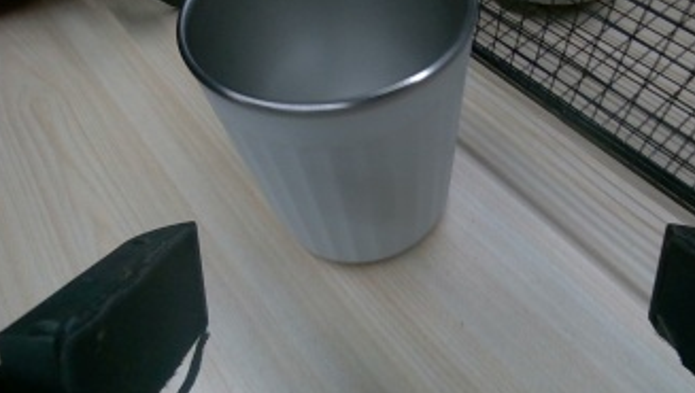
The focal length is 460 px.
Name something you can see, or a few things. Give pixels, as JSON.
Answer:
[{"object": "black wire basket", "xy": [681, 100]}, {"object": "steel mug", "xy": [334, 100]}]

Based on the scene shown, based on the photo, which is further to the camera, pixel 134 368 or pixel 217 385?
pixel 217 385

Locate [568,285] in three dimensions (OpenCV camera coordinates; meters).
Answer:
(0.091, 0.037, 0.182)

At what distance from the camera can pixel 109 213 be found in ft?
0.765

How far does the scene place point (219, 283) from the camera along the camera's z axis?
20.4cm

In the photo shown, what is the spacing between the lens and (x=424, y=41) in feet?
0.565

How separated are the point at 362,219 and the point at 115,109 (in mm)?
184

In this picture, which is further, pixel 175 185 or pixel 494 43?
pixel 494 43

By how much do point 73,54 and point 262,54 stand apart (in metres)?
0.190

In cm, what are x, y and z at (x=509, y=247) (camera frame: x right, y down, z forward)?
(7.0, 2.2, 19.5)

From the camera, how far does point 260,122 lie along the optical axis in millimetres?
121

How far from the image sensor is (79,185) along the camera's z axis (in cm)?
24.5

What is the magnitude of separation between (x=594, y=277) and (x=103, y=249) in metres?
0.218

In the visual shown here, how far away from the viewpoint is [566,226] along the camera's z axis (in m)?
0.196

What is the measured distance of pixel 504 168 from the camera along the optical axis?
0.708 feet

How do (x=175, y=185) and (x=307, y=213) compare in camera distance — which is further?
(x=175, y=185)

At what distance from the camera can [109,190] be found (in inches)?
9.48
